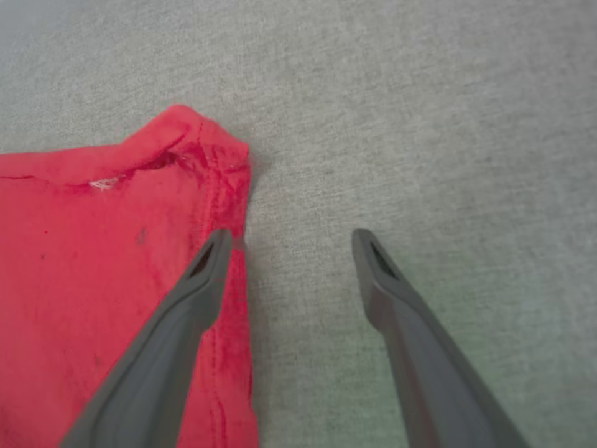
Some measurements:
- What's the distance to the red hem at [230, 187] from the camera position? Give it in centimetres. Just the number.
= 12.1
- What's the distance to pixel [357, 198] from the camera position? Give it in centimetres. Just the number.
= 11.7
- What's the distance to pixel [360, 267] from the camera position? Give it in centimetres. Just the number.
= 9.4
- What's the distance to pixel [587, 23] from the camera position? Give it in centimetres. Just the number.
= 11.3
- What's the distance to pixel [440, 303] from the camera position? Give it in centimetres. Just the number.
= 10.5
